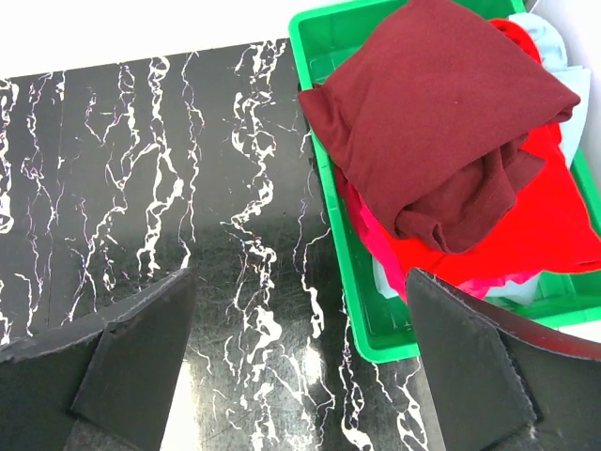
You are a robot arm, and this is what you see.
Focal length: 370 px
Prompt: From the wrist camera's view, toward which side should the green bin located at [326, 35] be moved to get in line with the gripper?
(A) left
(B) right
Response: A

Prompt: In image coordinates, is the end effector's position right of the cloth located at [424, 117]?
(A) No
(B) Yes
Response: A

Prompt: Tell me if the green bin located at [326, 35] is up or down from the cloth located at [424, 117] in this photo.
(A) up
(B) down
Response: A

